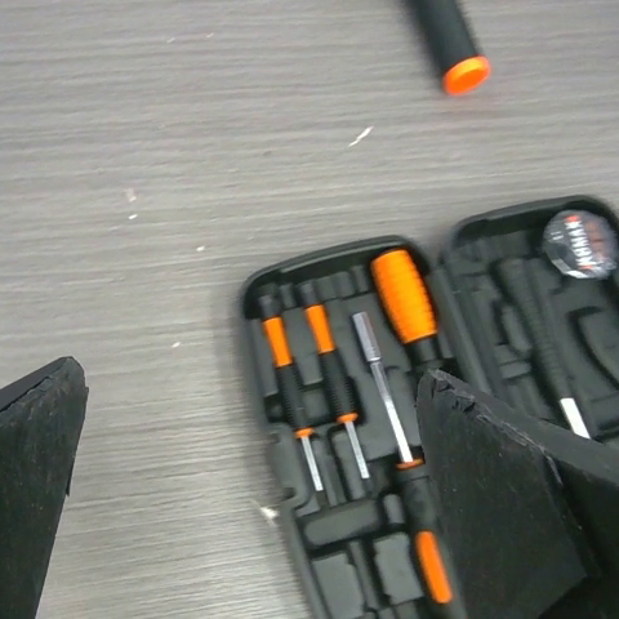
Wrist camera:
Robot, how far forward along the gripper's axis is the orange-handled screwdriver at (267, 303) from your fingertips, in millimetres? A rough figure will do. About 159mm, forward only.
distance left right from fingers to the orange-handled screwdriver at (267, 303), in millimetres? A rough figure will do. 8mm right or so.
